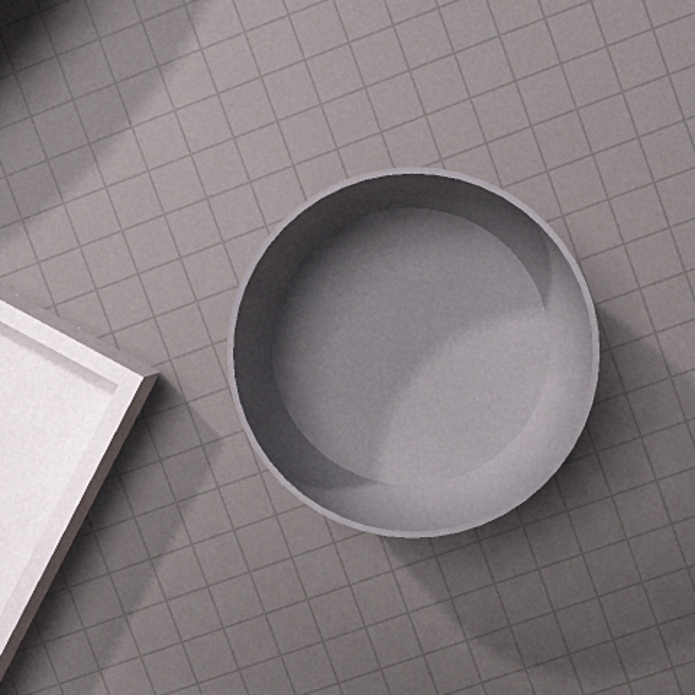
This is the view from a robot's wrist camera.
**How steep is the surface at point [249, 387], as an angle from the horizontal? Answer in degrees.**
83

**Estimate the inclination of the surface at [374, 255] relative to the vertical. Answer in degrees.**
90

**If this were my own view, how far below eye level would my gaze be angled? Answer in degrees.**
85

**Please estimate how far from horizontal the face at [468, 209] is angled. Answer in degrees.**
70

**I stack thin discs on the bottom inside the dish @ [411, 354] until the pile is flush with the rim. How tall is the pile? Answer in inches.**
0.8

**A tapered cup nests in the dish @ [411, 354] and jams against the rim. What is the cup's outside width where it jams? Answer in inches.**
2.5

